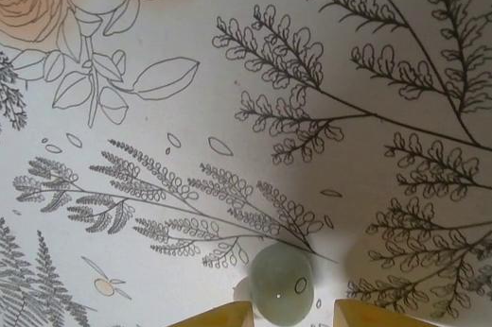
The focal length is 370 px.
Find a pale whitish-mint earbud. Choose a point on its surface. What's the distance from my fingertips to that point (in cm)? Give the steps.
Where the fingertips would meet: at (294, 317), depth ≈ 9.3 cm
Pale whitish-mint earbud: at (281, 284), depth ≈ 9.1 cm
Forward = object depth - fingertip depth = 9.1 - 9.3 = -0.2 cm
Right of the fingertips ≈ -0.3 cm
Down from the fingertips ≈ -0.9 cm
Total distance = √(forward² + right² + down²) = √((-0.2)² + (-0.3)² + (-0.9)²) = 1.0 cm
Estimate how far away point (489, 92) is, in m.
0.07
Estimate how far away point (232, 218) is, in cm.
10.0
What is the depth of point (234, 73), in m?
0.08
